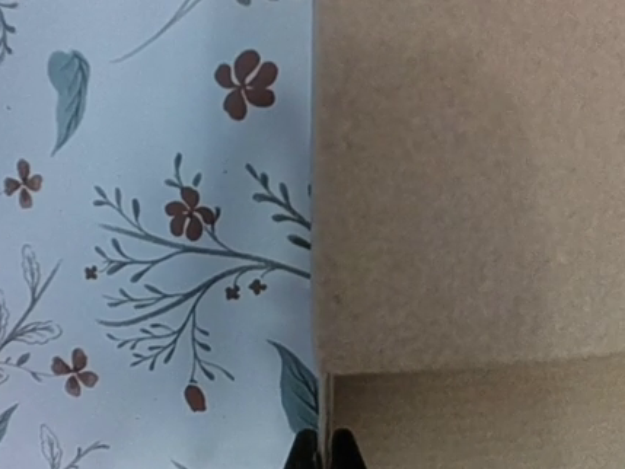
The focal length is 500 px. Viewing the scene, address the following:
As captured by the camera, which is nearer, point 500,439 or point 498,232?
point 498,232

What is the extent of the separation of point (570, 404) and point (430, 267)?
0.088 meters

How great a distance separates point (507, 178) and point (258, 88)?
0.075 m

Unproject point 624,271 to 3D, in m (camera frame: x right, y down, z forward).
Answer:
(0.048, 0.007, 0.066)

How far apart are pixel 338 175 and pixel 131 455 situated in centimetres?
11.4

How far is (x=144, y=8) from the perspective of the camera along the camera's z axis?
0.117 metres

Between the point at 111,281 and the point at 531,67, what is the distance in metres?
0.111

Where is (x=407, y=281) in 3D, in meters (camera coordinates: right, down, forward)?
(0.013, 0.006, 0.065)

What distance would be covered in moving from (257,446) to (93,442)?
4.9 cm

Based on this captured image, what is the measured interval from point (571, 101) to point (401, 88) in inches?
1.01

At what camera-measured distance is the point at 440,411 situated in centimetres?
11.9

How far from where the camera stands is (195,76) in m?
0.119

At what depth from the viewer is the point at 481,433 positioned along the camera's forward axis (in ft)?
0.390

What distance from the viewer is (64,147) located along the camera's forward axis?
12.1cm

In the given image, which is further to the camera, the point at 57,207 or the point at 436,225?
the point at 57,207

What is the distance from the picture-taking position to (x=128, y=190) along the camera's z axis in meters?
0.122

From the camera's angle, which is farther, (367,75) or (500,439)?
(500,439)

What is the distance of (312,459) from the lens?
83 mm

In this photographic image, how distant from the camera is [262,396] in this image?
5.08 inches

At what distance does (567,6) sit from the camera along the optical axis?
2.38 inches

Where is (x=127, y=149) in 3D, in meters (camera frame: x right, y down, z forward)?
(-0.048, -0.021, 0.121)
